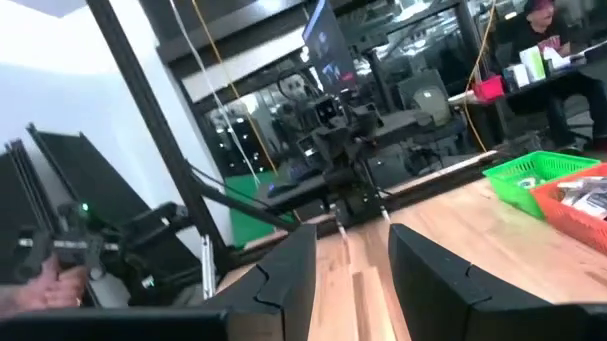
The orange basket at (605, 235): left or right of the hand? right
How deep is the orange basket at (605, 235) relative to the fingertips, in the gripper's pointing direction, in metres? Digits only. 0.210
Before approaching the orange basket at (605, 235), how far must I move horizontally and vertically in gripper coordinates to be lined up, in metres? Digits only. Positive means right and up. [0.292, -0.123]
